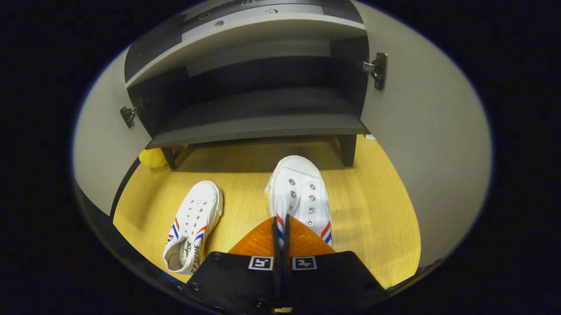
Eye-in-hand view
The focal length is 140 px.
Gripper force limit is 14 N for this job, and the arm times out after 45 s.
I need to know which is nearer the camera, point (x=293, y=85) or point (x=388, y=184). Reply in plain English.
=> Point (x=388, y=184), it seems.
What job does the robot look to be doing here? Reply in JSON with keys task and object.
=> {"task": "picking up or placing footwear by an open cabinet", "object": "white shoe"}
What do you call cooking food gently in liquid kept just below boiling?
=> Simmering
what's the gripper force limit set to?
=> The gripper force limit is 14 N.
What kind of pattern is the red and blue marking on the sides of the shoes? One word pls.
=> Stripes
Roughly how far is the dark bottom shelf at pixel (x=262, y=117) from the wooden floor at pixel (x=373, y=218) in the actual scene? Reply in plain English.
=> It comes to 11.0 inches.
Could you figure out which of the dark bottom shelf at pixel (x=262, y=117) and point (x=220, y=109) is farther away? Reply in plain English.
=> Point (x=220, y=109), I'd say.
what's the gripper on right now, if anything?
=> a white shoe
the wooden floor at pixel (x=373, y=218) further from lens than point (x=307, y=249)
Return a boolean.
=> true
